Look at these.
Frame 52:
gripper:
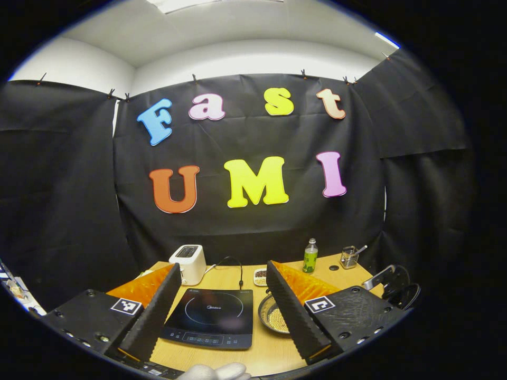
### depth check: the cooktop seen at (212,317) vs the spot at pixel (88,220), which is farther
spot at pixel (88,220)

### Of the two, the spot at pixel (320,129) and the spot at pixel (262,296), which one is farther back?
spot at pixel (320,129)

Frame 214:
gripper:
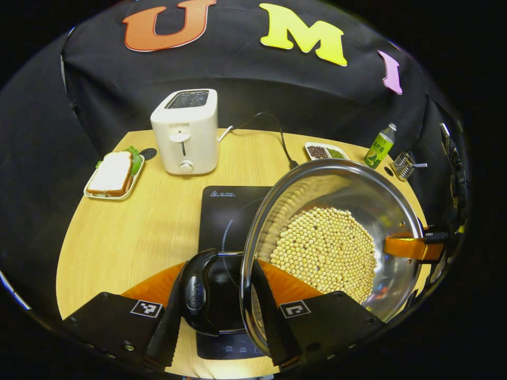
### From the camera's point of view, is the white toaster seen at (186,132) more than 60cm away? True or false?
False.

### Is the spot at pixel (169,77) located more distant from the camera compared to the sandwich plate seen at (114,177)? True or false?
True.

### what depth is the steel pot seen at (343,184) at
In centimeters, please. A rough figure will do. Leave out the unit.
20

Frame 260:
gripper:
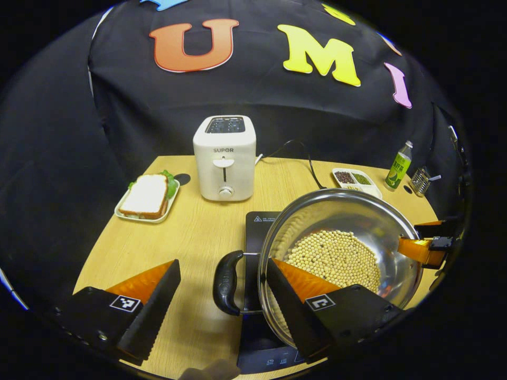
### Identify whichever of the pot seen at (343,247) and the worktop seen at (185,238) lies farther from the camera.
worktop

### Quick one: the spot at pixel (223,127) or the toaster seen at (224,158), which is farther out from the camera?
spot at pixel (223,127)

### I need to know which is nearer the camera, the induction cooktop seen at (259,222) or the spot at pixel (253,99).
induction cooktop seen at (259,222)

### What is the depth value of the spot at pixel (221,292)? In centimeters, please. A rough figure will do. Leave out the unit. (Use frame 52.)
52

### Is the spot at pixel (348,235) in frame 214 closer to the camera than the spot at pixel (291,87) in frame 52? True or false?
True.

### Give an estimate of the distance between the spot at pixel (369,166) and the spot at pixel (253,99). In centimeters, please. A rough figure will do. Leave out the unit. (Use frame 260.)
65

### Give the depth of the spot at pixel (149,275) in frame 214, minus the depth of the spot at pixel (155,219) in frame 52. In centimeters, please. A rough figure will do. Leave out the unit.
-67

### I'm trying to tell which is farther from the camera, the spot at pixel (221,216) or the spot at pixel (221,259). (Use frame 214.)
spot at pixel (221,216)

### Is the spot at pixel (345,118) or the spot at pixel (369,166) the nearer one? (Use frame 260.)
spot at pixel (345,118)

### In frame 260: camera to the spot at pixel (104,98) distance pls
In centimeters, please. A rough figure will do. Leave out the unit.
34

